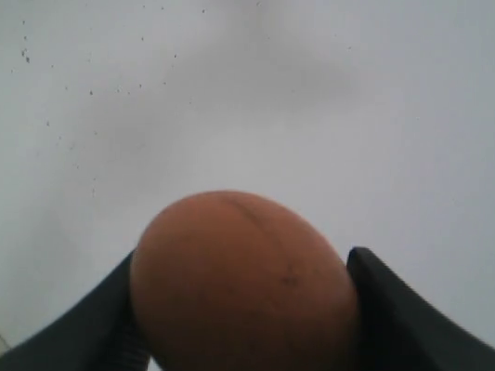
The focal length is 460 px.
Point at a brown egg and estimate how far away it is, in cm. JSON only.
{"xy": [244, 297], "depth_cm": 8.1}
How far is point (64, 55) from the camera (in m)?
0.450
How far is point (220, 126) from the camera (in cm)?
39.6
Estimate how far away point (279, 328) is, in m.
0.080
